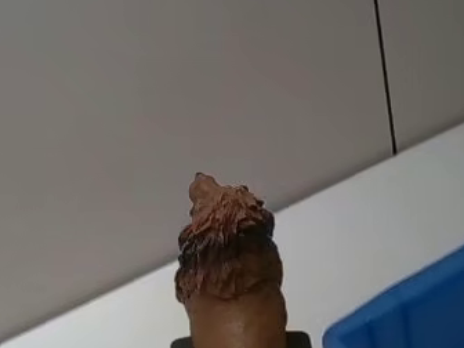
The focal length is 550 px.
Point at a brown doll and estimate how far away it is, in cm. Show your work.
Pixel: (229, 276)
Edge pixels: (191, 323), (286, 314)
Size in pixels = sqrt((286 - 191)^2 + (323 - 314)^2) = 95 px
Actual size: about 2.9 cm
Distance = focal length * actual size / size in pixels = 550 * 2.9 / 95 = 16.8 cm
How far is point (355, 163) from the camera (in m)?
0.569
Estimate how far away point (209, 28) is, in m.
0.454
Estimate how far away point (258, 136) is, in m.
0.509
